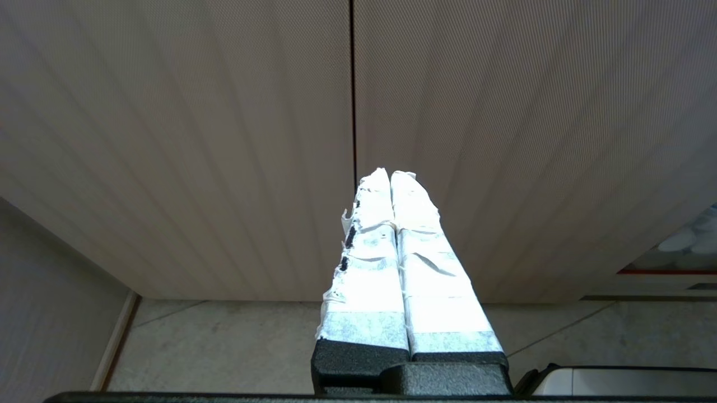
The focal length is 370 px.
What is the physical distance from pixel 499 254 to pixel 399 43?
379 millimetres

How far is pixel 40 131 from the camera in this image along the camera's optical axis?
13.27 inches

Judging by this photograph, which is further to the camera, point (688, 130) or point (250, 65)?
point (688, 130)

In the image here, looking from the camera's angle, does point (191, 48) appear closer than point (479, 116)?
Yes

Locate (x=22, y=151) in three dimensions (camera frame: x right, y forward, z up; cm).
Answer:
(-33.8, 36.2, 5.4)

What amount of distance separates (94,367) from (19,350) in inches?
6.40

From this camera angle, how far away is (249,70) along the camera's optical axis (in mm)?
276

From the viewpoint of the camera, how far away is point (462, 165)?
36.7cm

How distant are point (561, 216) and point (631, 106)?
17.5 centimetres

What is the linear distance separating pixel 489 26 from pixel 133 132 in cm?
31.5

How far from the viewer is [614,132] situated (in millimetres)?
328

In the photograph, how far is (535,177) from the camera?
0.383m

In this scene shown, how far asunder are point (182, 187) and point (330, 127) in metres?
0.194

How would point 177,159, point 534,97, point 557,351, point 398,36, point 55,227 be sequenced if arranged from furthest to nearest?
1. point 557,351
2. point 55,227
3. point 177,159
4. point 534,97
5. point 398,36

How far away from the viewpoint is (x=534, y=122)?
1.043ft

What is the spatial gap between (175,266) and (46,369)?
0.797 ft

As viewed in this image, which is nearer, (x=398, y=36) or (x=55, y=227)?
(x=398, y=36)

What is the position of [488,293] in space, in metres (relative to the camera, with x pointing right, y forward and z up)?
(0.234, 0.666, -0.161)

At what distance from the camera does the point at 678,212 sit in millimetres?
439

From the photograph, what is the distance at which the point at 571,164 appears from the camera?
365mm

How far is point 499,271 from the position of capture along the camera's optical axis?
0.587 m

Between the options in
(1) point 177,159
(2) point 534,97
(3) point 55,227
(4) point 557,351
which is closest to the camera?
(2) point 534,97

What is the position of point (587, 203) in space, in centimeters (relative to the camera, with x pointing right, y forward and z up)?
(26.5, 42.3, 0.2)
